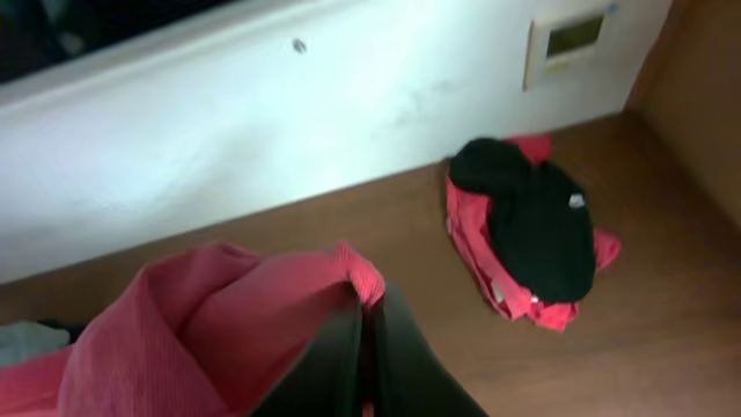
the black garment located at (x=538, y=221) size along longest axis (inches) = 13.0
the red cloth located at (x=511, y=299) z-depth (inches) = 22.1
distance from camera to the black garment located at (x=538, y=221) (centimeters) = 59.5
